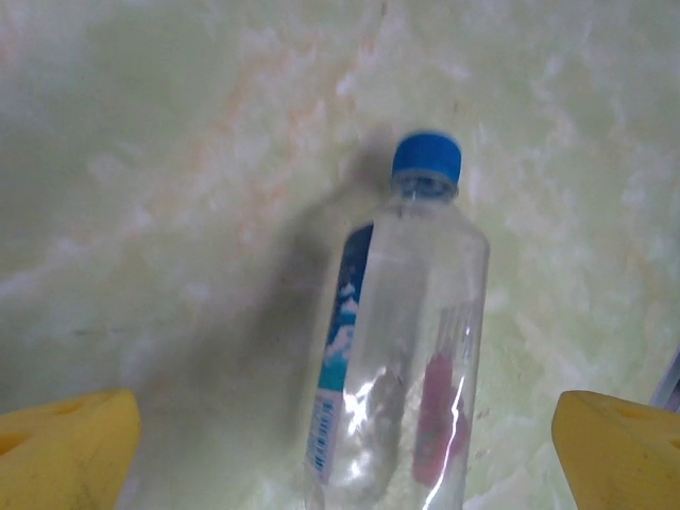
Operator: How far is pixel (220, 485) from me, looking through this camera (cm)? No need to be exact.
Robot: 16 centimeters from the camera.
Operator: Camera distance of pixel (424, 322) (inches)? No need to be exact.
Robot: Somewhere near 6 inches.
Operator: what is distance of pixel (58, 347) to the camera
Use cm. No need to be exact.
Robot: 16 centimeters, roughly.
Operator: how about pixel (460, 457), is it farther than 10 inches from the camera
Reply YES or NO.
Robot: NO
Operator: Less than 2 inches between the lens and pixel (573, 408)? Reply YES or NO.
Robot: NO
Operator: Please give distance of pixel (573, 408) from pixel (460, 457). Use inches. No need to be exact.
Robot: Straight line: 3 inches.
